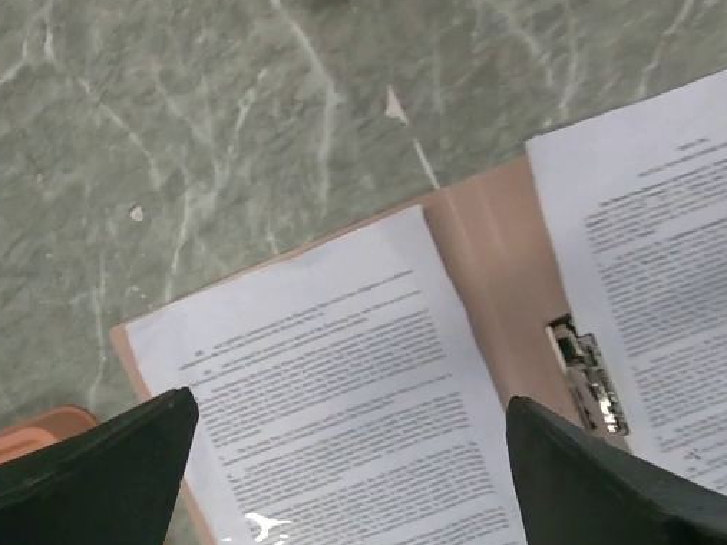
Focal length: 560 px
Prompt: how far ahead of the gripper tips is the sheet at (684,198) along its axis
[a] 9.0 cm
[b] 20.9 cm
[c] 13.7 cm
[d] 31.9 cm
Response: b

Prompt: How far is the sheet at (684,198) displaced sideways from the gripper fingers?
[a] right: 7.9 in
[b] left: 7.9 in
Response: a

